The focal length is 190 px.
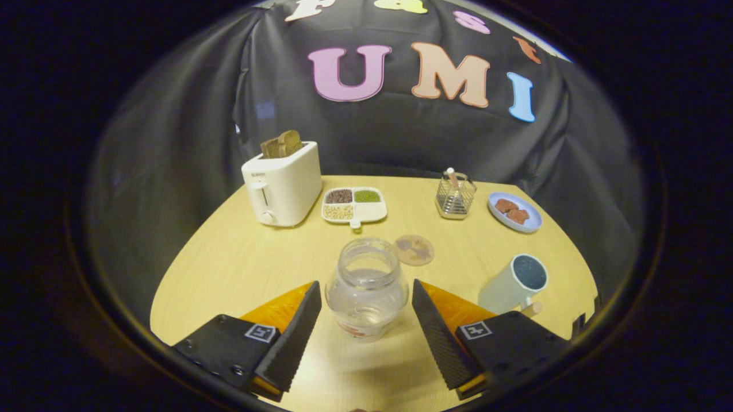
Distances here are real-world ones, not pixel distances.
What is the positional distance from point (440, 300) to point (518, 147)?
3.244 ft

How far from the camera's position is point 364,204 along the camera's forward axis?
1.519ft

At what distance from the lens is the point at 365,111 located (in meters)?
0.618

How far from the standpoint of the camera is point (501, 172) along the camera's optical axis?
0.752 m

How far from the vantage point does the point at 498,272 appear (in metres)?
0.302

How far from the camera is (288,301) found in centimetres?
10.4

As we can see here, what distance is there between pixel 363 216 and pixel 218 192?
66.9 centimetres

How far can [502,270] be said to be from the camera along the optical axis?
20.9cm

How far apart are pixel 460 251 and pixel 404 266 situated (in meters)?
0.135

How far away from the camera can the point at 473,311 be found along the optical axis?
0.271 feet

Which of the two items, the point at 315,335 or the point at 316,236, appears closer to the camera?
the point at 315,335

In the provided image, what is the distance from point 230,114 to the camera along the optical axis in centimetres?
52.0

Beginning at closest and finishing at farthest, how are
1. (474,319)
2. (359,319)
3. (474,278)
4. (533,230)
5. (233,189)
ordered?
(474,319) → (359,319) → (474,278) → (533,230) → (233,189)

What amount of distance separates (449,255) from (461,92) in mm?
697

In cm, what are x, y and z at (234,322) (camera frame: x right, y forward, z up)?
(-6.9, 5.9, -6.7)

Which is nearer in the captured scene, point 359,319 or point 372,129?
point 359,319

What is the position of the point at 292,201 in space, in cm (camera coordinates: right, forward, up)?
(-15.4, 37.1, 1.1)

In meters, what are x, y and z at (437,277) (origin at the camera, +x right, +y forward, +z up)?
(0.126, 0.298, -0.146)

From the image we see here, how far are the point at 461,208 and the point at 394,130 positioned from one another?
43.1 cm

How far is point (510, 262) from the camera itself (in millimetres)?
196

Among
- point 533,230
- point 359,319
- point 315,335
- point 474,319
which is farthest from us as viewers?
point 533,230

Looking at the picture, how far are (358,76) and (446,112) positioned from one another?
1.212ft

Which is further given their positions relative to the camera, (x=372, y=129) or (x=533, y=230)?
(x=372, y=129)
